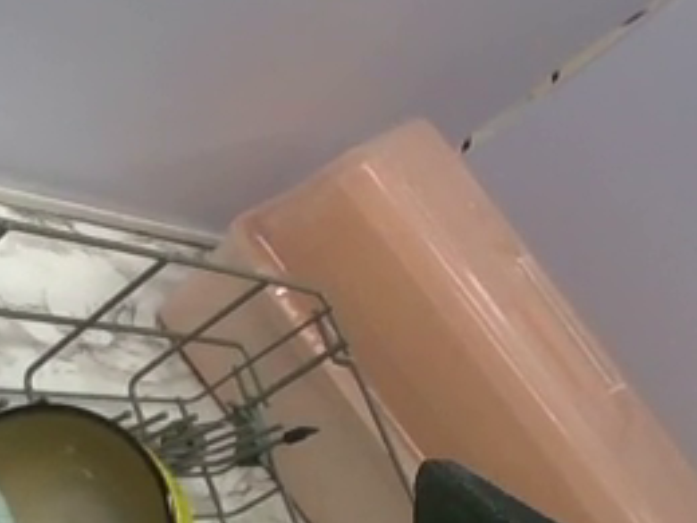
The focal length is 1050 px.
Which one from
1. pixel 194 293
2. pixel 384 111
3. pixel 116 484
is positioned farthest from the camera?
pixel 384 111

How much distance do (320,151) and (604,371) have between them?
0.994 feet

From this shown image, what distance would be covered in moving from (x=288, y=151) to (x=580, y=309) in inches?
11.62

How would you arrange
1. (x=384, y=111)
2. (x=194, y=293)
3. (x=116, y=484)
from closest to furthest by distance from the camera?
(x=116, y=484)
(x=194, y=293)
(x=384, y=111)

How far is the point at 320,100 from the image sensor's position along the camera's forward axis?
34.65 inches

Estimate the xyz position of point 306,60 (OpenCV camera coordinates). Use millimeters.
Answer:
(-34, -153, 826)

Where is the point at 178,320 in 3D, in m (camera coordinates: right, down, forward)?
(-0.132, 0.045, 0.803)

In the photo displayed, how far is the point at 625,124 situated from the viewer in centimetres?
98.3

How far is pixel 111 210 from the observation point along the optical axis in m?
0.86

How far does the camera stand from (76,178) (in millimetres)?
809

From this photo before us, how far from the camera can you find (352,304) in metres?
0.74

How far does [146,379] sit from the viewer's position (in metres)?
0.76

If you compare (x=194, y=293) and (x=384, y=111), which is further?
(x=384, y=111)

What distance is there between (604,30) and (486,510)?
0.93 m

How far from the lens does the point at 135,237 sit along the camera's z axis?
86.4cm

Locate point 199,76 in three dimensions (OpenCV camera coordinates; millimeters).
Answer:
(-110, -135, 778)

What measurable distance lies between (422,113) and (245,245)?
28.9 cm

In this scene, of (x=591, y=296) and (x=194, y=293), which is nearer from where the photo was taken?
(x=194, y=293)

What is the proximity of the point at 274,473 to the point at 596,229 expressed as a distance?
376 mm

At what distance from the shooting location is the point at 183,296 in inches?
31.31

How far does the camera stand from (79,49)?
69.1 centimetres

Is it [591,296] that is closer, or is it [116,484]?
[116,484]

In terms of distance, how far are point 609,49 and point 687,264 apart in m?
0.20
